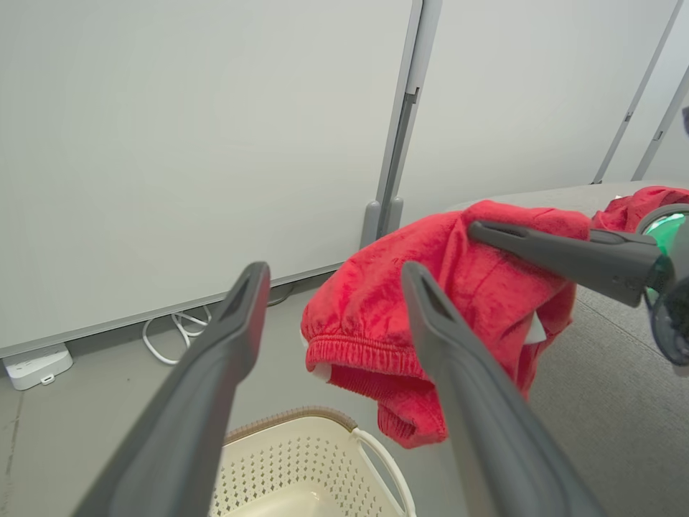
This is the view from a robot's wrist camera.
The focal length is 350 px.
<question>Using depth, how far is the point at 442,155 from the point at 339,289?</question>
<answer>0.768 m.</answer>
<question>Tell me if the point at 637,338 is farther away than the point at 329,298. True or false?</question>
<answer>True.</answer>
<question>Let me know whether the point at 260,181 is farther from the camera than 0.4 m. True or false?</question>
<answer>True.</answer>
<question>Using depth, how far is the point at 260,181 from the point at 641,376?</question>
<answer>0.615 m.</answer>
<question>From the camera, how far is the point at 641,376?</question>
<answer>0.354 m.</answer>
